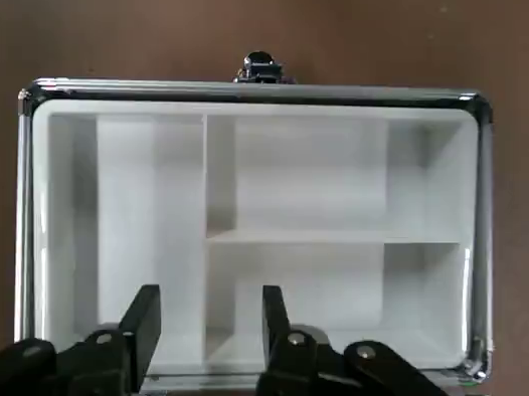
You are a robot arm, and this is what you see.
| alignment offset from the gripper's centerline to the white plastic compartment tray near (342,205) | right by 2.8 in; up by 1.0 in |
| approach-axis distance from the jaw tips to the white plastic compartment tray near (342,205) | 3.2 in |
